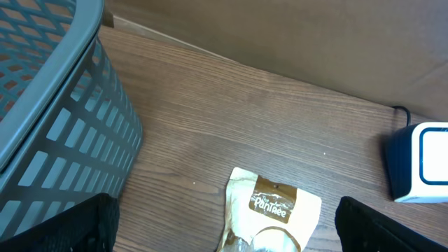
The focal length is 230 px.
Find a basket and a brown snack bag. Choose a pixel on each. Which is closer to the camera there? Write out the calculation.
Basket: at (72, 135), depth ≈ 19.3 cm
Brown snack bag: at (273, 210), depth ≈ 35.7 cm
Comparison: 19.3 < 35.7
Answer: basket
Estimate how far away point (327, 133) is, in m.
0.43
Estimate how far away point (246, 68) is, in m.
0.48
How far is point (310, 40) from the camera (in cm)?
39.0
